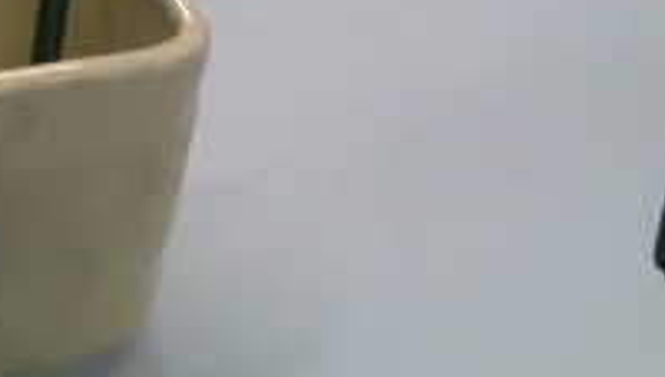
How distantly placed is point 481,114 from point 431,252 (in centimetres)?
11.0

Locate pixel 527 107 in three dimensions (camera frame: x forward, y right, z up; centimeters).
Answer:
(39.2, 10.0, 4.3)

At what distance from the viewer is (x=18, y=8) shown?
0.196 meters

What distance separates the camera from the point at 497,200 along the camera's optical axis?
0.328m

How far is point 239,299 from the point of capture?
0.249m

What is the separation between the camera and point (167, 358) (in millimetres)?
224

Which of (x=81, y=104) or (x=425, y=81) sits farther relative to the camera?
(x=425, y=81)

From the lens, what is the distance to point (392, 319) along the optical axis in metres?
0.262

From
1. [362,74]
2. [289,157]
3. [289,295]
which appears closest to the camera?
[289,295]

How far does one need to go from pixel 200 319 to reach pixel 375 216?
9.1 centimetres

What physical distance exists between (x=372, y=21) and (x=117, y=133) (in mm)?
287

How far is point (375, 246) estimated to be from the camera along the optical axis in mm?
286

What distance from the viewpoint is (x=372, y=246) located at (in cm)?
28.5

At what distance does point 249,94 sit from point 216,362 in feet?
0.475

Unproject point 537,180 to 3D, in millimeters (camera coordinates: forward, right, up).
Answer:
(347, 92, 5)

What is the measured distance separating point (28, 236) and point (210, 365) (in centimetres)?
8.8

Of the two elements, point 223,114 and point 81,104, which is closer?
point 81,104

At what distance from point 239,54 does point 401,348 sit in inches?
6.82

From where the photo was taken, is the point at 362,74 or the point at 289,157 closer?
the point at 289,157

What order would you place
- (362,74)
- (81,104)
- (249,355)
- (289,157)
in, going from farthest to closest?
1. (362,74)
2. (289,157)
3. (249,355)
4. (81,104)

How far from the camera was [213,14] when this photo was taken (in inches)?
14.85

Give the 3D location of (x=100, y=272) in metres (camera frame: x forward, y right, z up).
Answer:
(0.181, -0.060, -0.022)

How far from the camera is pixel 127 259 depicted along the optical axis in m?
0.185
